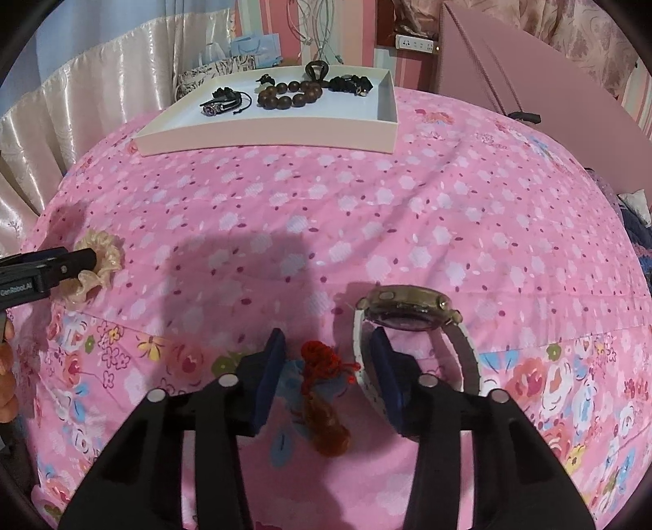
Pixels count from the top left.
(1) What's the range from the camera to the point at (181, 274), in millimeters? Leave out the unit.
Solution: 150
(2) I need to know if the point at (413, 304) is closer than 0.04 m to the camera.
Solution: no
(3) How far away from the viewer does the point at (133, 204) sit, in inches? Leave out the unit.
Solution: 7.8
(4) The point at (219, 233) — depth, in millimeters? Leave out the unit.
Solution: 168
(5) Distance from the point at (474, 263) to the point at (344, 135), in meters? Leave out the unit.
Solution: 0.158
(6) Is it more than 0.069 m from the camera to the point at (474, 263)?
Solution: yes
